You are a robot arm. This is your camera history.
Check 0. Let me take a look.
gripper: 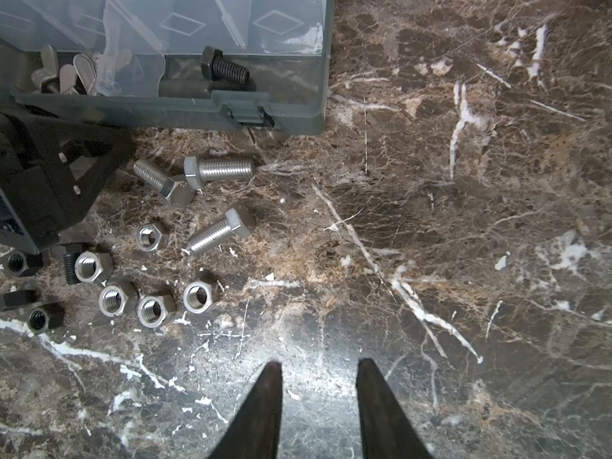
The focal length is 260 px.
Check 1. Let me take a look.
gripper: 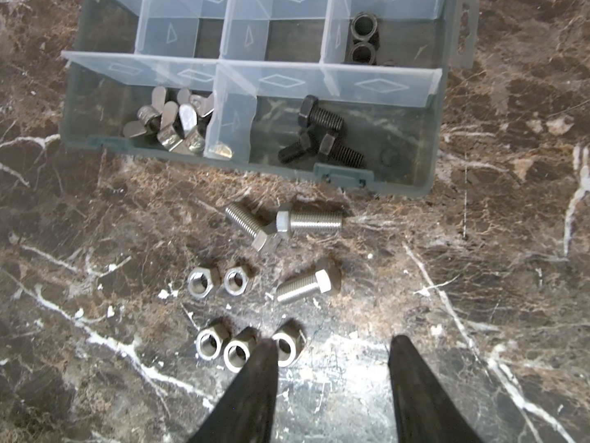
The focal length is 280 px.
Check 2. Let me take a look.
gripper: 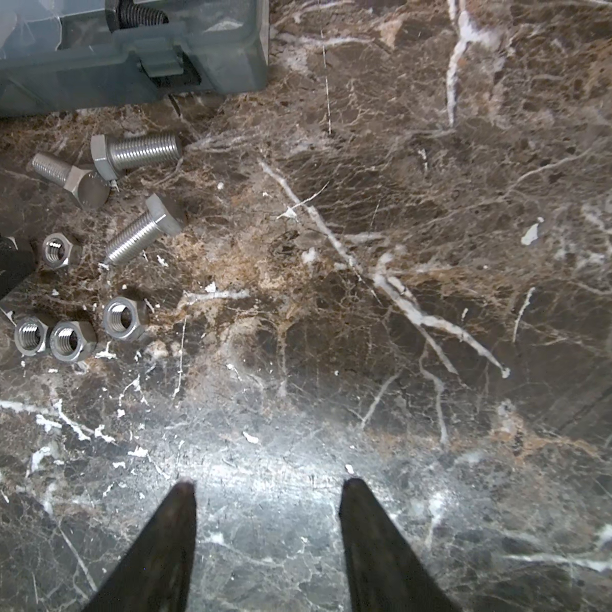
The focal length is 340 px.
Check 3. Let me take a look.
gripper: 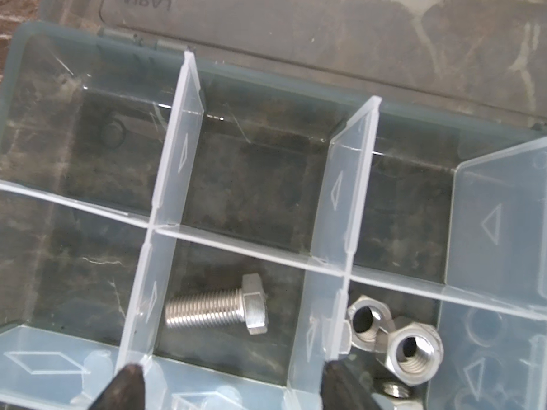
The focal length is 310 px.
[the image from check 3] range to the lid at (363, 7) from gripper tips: 19.4 centimetres
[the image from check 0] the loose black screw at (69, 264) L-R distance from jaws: Left 20.9 centimetres
